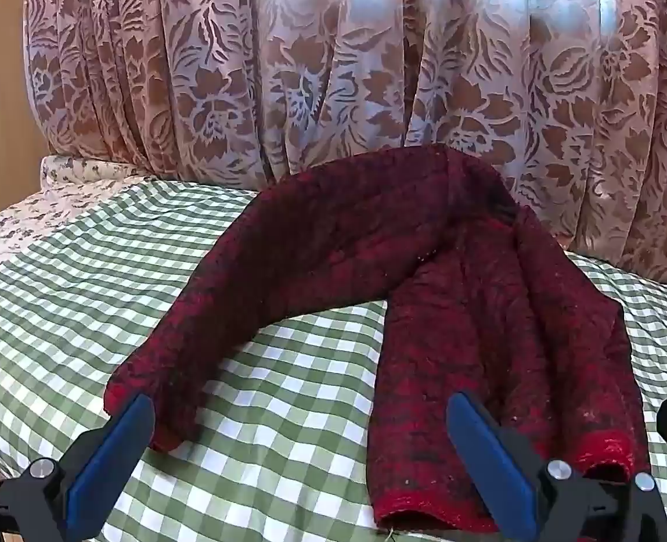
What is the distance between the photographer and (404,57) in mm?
481

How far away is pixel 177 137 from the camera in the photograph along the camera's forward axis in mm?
626

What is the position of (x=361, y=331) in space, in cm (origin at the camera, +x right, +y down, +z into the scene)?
(2.7, 5.6, 33.2)

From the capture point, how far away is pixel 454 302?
36.0cm

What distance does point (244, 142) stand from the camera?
611 mm

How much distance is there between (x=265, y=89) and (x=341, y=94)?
12.7 centimetres

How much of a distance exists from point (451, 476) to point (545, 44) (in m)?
0.599

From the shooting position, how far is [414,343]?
29.5 centimetres

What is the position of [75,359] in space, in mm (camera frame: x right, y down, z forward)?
(-241, 81, 264)

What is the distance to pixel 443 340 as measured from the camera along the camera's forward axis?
0.305 metres

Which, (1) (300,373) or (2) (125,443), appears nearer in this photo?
(2) (125,443)

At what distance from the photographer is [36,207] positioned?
0.601 metres

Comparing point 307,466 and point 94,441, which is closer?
point 94,441

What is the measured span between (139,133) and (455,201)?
2.076 ft

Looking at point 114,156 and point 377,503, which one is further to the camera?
point 114,156

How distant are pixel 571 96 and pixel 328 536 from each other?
24.82 inches

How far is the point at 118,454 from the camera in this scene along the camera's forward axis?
0.072 metres

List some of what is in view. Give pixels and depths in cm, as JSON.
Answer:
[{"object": "brown floral curtain", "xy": [356, 51], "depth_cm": 45.8}, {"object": "green-checked cloth", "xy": [274, 446], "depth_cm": 21.4}, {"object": "small dark red patterned sweater", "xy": [490, 325], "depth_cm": 29.5}, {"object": "sleeve cuff", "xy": [168, 426], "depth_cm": 17.9}]
